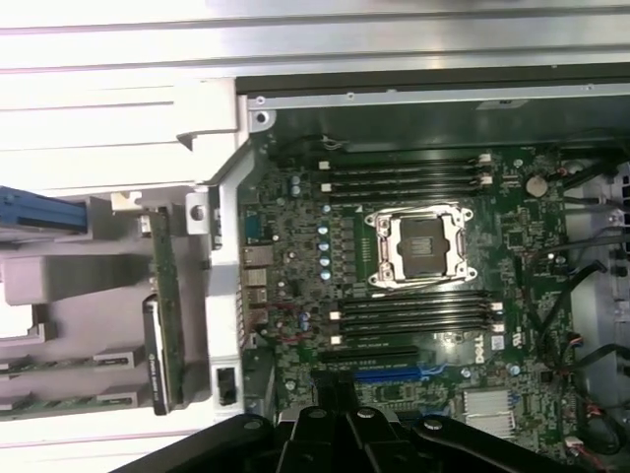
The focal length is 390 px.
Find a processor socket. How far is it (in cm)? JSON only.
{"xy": [420, 238], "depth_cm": 36.2}
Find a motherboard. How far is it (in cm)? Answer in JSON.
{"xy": [386, 260], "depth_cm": 35.9}
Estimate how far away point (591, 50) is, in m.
0.385
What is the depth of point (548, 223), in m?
0.368
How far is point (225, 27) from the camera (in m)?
0.385
